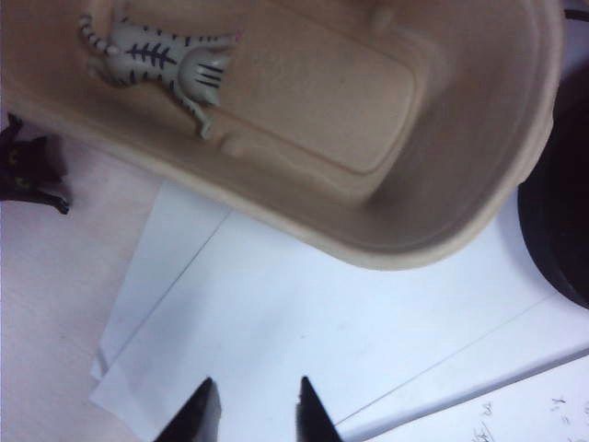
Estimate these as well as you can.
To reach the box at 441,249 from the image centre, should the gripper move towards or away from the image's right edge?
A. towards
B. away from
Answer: A
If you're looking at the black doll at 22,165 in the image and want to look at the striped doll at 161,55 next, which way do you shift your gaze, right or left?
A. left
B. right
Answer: B
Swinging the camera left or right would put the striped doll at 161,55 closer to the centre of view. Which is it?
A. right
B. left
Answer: B
